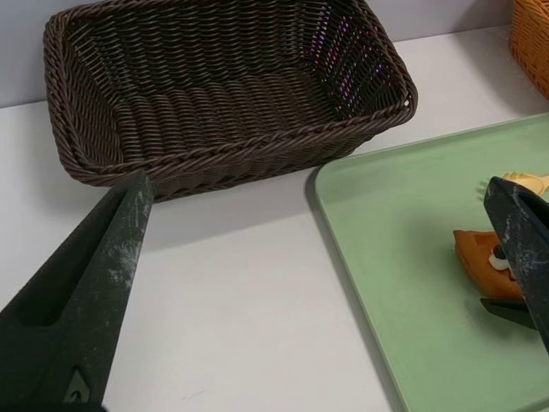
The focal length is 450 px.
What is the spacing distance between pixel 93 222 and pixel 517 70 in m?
0.602

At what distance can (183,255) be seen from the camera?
406mm

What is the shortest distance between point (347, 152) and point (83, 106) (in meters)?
0.247

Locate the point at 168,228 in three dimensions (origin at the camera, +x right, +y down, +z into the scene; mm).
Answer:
(-98, 21, 419)

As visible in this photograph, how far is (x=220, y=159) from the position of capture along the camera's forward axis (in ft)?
1.119

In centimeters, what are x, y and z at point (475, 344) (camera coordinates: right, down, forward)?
(16.8, 11.6, 37.3)

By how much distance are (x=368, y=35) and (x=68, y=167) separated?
0.293m

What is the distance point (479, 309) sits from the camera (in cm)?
38.9

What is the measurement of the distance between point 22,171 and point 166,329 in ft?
0.723

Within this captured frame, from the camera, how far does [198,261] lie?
40.4cm

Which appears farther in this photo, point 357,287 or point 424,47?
point 424,47

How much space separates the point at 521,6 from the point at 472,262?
12.77 inches

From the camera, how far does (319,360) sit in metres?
0.364

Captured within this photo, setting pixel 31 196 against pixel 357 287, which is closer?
pixel 357 287

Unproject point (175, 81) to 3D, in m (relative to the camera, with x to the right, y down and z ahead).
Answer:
(-0.107, -0.134, 0.487)

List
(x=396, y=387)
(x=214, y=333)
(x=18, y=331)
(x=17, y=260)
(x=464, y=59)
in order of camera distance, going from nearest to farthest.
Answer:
(x=18, y=331) < (x=396, y=387) < (x=214, y=333) < (x=17, y=260) < (x=464, y=59)

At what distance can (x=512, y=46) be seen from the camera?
0.561m

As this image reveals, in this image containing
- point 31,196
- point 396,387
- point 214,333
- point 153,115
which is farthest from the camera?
point 153,115

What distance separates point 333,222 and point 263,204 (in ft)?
0.229

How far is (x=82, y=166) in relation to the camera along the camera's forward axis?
1.094 ft

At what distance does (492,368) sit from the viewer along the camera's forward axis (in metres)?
0.363

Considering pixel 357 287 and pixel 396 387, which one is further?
pixel 357 287

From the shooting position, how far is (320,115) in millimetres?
486
